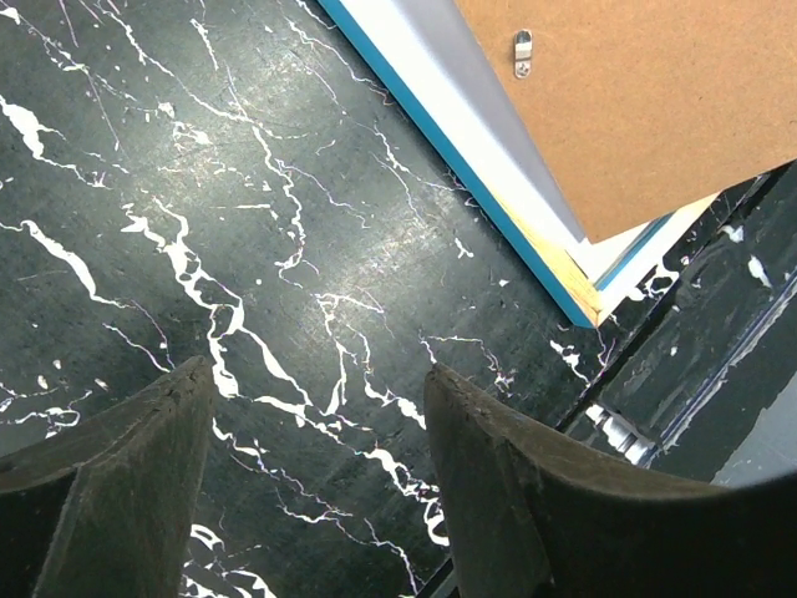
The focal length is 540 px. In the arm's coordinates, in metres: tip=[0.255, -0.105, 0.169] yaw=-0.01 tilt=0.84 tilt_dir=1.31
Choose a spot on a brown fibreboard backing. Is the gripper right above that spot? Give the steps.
Brown fibreboard backing: at (674, 90)
Going straight down, the gripper lands at: (248, 317)
Offset right in the picture ≈ 0.196 m
Offset up in the picture ≈ 0.113 m
Picture right, in the arm's axes = (cos(yaw), sin(yaw)) = (cos(-0.01), sin(-0.01)) = (1.000, -0.010)
Picture up, in the arm's axes = (-sin(yaw), cos(yaw)) = (0.010, 1.000)
Move = offset right × picture right + offset up × picture up = 0.196 × (1.000, -0.010) + 0.113 × (0.010, 1.000) = (0.197, 0.111) m
Goal = tip + move = (0.255, -0.105) + (0.197, 0.111) = (0.452, 0.006) m
Length of the move = √(0.197² + 0.111²) = 0.226 m
Lined up (within 0.02 m)? 0.226 ≥ 0.02, so no
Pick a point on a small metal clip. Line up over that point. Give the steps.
Small metal clip: at (523, 37)
Going straight down, the gripper lands at: (248, 317)
Offset right in the picture ≈ 0.130 m
Offset up in the picture ≈ 0.140 m
Picture right, in the arm's axes = (cos(yaw), sin(yaw)) = (cos(-0.01), sin(-0.01)) = (1.000, -0.010)
Picture up, in the arm's axes = (-sin(yaw), cos(yaw)) = (0.010, 1.000)
Move = offset right × picture right + offset up × picture up = 0.130 × (1.000, -0.010) + 0.140 × (0.010, 1.000) = (0.131, 0.139) m
Goal = tip + move = (0.255, -0.105) + (0.131, 0.139) = (0.386, 0.034) m
Length of the move = √(0.131² + 0.139²) = 0.191 m
Lined up already (within 0.02 m)? 0.191 ≥ 0.02, so no
